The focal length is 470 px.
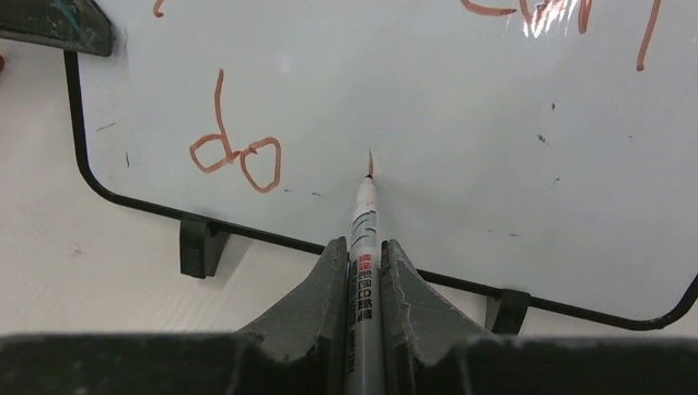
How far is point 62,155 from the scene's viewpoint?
273 millimetres

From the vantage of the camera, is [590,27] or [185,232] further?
[185,232]

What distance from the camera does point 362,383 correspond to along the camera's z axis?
8.7 cm

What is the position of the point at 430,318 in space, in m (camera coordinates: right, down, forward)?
(0.015, 0.022, 0.085)

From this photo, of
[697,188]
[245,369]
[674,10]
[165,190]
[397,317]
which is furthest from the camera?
[165,190]

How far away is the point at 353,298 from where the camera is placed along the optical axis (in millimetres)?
114

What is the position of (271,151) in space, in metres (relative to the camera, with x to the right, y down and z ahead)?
(-0.035, -0.021, 0.220)

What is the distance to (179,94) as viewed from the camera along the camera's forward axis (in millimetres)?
214

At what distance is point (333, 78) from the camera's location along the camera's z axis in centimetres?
20.1

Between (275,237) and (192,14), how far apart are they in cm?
10.9

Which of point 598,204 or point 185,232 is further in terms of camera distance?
point 185,232

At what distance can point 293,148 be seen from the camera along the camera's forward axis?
0.218 metres

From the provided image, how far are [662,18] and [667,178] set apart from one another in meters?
0.070

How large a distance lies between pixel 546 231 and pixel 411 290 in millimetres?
143

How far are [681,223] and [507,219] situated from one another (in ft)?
0.260

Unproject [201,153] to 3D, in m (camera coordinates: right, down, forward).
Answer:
(-0.069, -0.021, 0.226)

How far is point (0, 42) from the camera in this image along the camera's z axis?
1.001 ft

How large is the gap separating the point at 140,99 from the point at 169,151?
27 mm

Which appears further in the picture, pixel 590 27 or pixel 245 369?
pixel 590 27

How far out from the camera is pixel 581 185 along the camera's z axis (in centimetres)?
20.6

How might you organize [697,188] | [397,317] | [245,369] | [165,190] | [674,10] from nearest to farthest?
1. [245,369]
2. [397,317]
3. [674,10]
4. [697,188]
5. [165,190]

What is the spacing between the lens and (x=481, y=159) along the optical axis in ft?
0.681

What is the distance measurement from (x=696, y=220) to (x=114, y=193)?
0.280 metres
